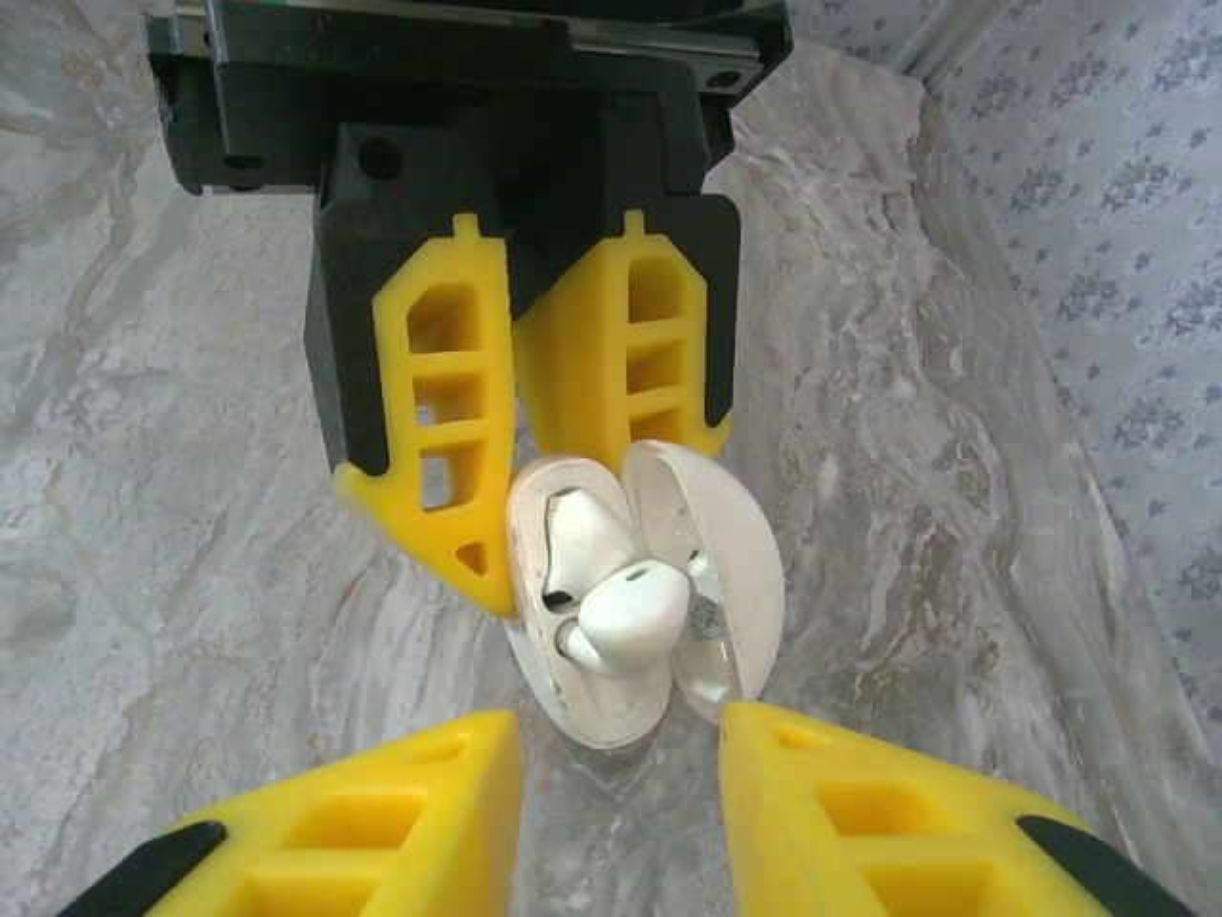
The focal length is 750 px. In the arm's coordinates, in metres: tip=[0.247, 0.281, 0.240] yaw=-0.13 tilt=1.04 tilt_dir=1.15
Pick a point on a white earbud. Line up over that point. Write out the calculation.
White earbud: at (631, 621)
Spot straight below the gripper: (359, 830)
Error right in the picture ≈ 0.002 m
Error up in the picture ≈ 0.016 m
Picture right, in the arm's axes = (cos(yaw), sin(yaw)) = (cos(-0.13), sin(-0.13)) = (0.992, -0.130)
Picture up, in the arm's axes = (-sin(yaw), cos(yaw)) = (0.130, 0.992)
Move = error right · picture right + error up · picture up = 0.002 · (0.992, -0.130) + 0.016 · (0.130, 0.992) = (0.004, 0.016) m
New position = tip + move = (0.247, 0.281) + (0.004, 0.016) = (0.251, 0.297) m
Length of the move = √(0.004² + 0.016²) = 0.016 m
Already lined up (within 0.02 m)? 0.016 < 0.02, so yes
